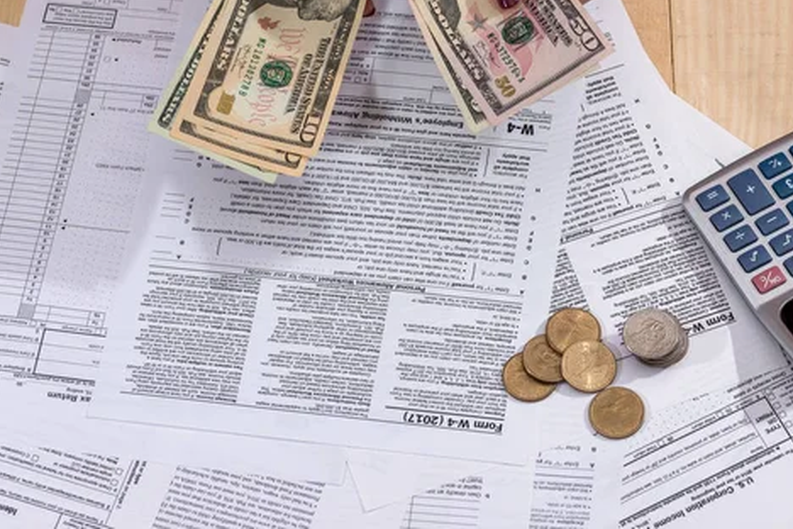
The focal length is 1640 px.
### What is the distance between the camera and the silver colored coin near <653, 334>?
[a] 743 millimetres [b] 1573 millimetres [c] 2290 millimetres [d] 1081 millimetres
a

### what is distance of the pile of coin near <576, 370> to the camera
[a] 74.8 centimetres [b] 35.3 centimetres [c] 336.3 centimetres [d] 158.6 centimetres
a

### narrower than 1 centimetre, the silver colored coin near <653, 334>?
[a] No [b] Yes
a

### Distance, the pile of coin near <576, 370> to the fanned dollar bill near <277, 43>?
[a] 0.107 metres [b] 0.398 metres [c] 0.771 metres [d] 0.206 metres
d

